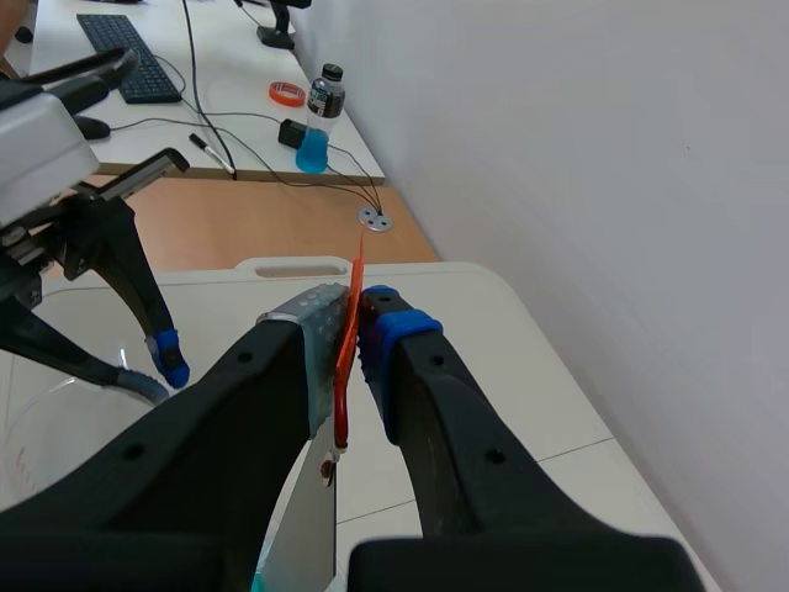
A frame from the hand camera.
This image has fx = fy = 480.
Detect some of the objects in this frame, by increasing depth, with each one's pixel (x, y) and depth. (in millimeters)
- clear glass bowl: [64, 426], 348 mm
- white cutting board: [522, 375], 534 mm
- black computer mouse: [91, 128], 876 mm
- plastic bottle: [326, 99], 935 mm
- black keyboard: [149, 84], 1045 mm
- black power adapter: [291, 133], 1063 mm

